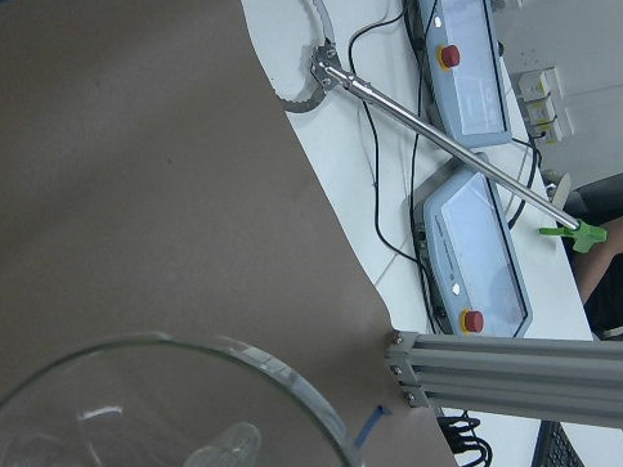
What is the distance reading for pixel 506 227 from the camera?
36.10 inches

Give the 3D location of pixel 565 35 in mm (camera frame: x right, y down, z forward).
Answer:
(952, -743, 2202)

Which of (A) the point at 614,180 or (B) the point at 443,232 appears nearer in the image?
(B) the point at 443,232

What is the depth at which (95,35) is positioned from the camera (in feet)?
1.12

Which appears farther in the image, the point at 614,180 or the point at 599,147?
the point at 599,147

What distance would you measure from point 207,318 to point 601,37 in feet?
7.29

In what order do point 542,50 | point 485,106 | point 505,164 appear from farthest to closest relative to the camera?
point 542,50 > point 505,164 > point 485,106

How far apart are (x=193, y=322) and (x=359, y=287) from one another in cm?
17.0

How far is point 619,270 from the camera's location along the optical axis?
163.4cm

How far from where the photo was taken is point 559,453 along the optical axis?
106.4cm

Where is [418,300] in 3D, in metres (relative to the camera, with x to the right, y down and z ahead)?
(0.137, 0.085, 0.762)

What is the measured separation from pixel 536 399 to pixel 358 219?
29.7 centimetres

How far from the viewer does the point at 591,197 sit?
1.69 meters

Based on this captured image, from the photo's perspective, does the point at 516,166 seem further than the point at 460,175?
Yes

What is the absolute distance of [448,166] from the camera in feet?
2.79

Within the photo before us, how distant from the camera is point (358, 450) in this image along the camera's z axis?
489mm

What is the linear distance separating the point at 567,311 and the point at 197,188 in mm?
1007

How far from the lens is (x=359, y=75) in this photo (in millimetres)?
713

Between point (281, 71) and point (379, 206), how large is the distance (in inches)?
8.03

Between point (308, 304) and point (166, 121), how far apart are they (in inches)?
6.78

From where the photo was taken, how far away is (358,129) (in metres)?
0.70

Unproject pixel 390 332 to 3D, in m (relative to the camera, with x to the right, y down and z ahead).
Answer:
(0.070, 0.087, 0.527)

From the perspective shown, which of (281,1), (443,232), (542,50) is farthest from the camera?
(542,50)
